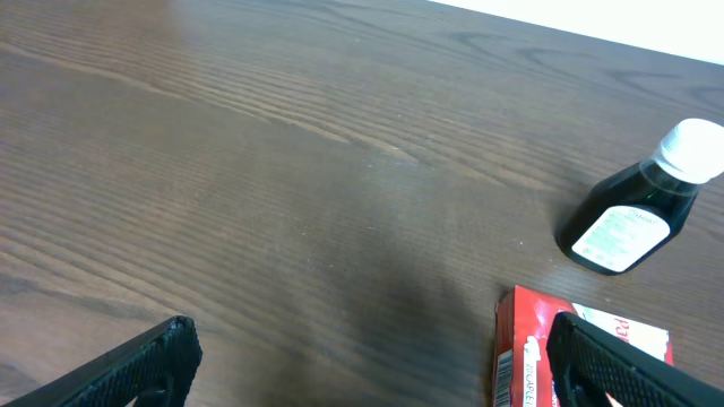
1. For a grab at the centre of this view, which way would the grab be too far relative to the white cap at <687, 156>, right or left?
left
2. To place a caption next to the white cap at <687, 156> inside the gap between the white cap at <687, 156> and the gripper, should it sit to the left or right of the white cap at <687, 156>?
left
